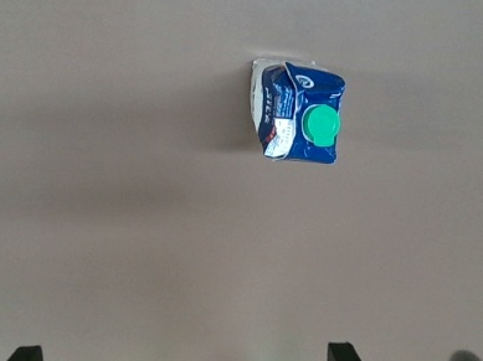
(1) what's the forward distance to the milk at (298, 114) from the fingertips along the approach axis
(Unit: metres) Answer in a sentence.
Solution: In the gripper's forward direction, the gap from the tips to the milk at (298, 114) measures 0.255 m.
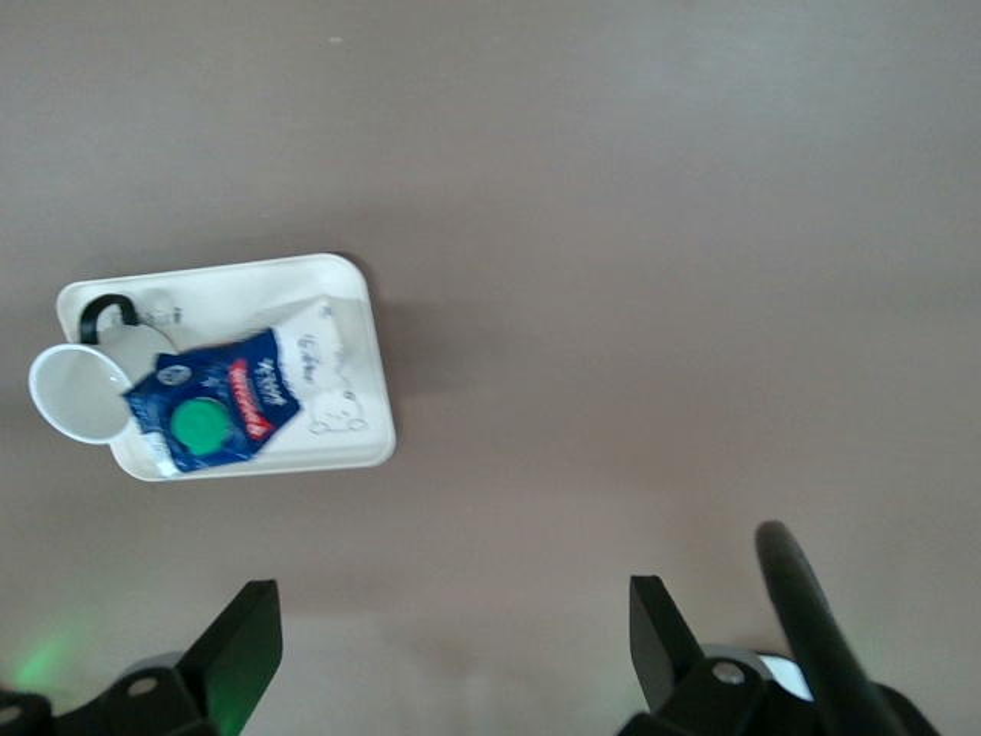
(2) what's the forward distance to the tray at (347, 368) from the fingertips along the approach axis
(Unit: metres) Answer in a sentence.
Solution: In the gripper's forward direction, the gap from the tips to the tray measures 0.425 m.
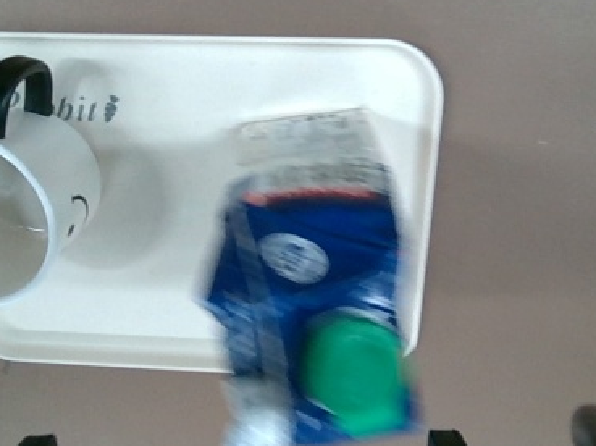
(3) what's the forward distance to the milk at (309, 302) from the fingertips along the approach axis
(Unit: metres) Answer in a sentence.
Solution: In the gripper's forward direction, the gap from the tips to the milk at (309, 302) measures 0.068 m.
